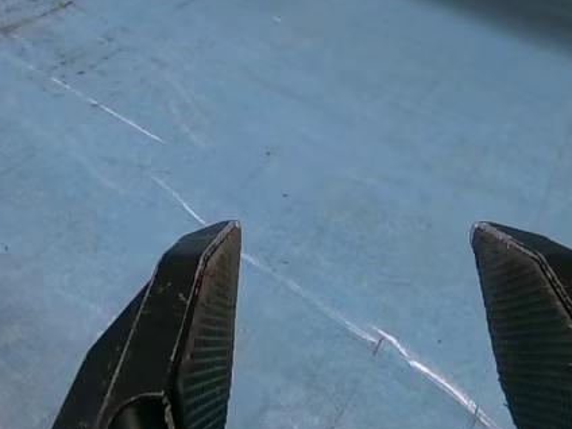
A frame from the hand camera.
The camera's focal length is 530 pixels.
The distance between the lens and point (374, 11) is 34 centimeters.
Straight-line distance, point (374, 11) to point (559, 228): 19 centimeters.
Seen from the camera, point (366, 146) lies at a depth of 25 centimeters.
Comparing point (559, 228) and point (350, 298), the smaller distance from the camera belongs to point (350, 298).
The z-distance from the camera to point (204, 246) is 9 centimeters.
